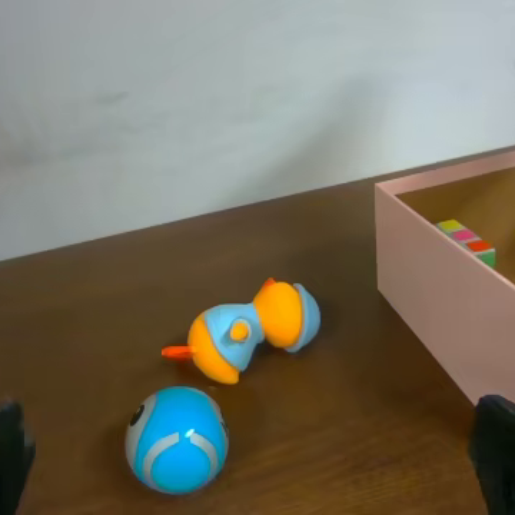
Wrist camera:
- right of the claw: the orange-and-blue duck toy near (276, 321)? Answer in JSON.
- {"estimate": true}
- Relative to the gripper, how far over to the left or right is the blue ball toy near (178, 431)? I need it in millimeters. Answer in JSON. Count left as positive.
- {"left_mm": 40}
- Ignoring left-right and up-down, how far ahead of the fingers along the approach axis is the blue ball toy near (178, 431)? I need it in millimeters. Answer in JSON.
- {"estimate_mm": 113}
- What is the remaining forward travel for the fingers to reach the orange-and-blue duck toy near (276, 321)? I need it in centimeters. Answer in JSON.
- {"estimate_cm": 22.0}
